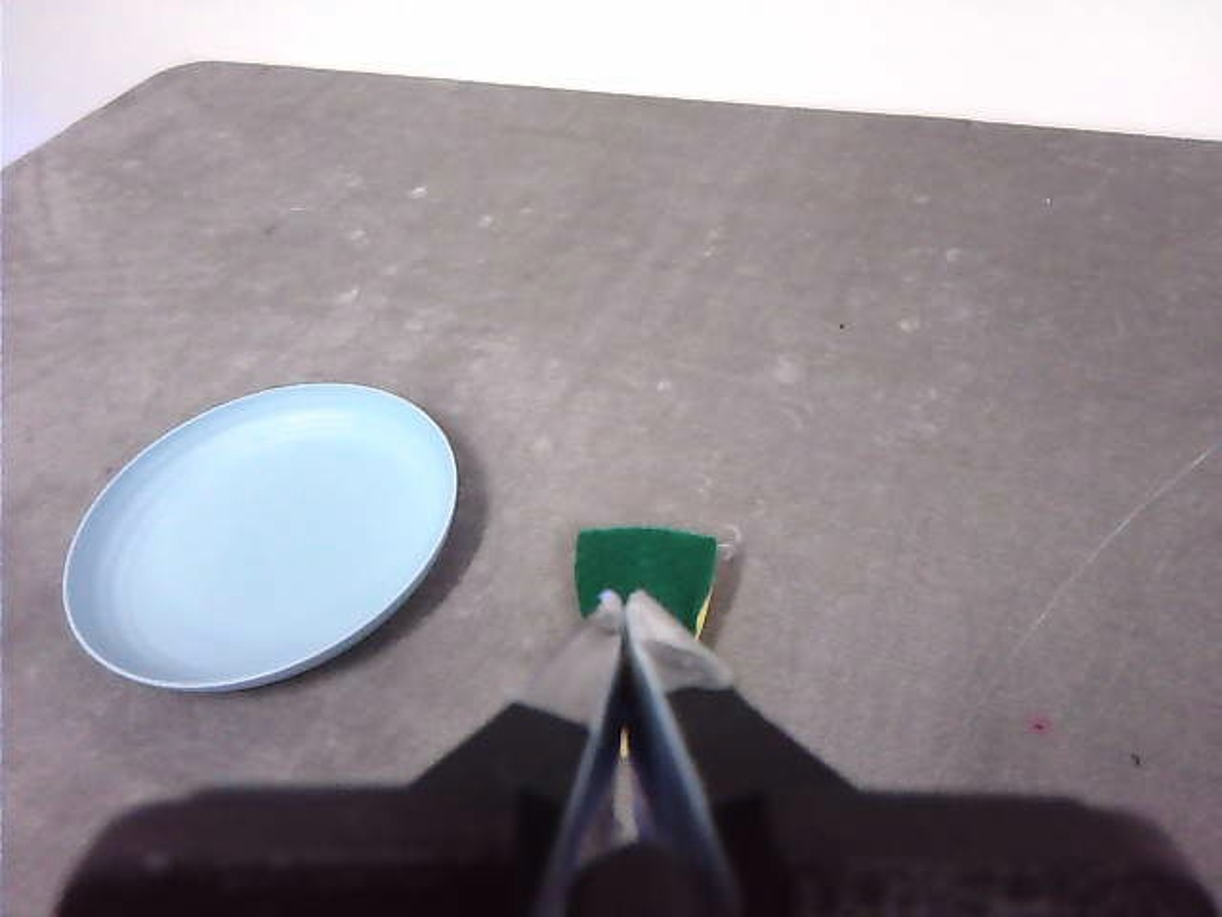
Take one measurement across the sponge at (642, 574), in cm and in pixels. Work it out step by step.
Actual span ~ 6.4 cm
Edges: (575, 563), (711, 586)
Apparent span = sqrt((711 - 575)**2 + (586 - 563)**2) = 138 px
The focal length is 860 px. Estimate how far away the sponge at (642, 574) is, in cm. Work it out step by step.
Depth = focal length * actual span / apparent span = 860 * 6.4 / 138 = 39.9 cm
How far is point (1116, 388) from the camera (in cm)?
49.3
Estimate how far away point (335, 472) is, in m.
0.50
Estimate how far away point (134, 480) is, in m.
0.49
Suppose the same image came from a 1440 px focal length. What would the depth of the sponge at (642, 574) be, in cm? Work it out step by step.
Depth = focal length * actual span / apparent span = 1440 * 6.4 / 138 = 66.8 cm
